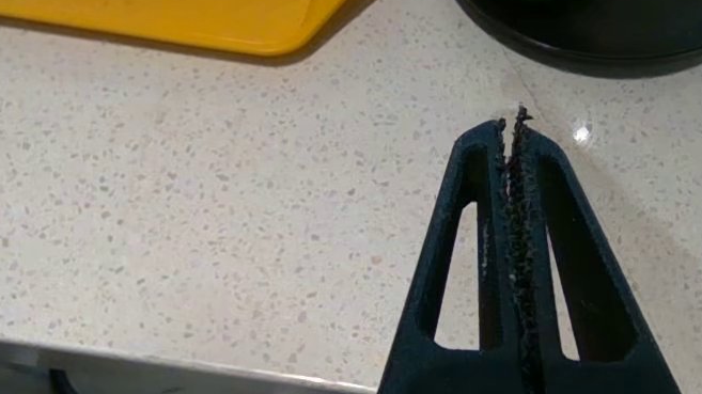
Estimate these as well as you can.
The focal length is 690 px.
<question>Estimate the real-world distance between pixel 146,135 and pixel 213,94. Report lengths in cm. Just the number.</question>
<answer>4.0</answer>
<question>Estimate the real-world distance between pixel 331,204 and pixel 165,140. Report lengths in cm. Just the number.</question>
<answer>9.2</answer>
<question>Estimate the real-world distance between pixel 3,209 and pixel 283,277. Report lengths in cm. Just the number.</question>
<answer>13.6</answer>
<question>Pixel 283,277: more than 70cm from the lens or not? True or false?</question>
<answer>False.</answer>
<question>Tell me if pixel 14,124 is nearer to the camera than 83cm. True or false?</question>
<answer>True.</answer>
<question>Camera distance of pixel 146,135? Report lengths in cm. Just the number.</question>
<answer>36.2</answer>
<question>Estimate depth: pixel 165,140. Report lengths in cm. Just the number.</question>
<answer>35.9</answer>
